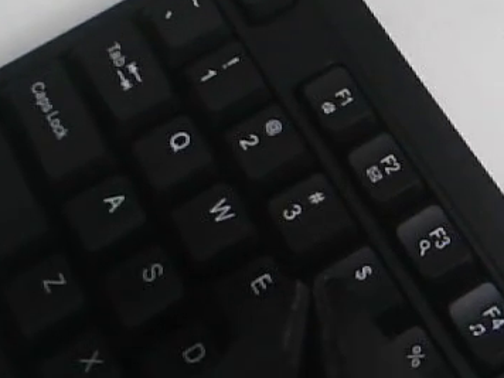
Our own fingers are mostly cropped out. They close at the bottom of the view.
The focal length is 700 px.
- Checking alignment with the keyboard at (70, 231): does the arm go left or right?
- Left
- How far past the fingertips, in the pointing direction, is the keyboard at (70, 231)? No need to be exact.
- 0.04 m
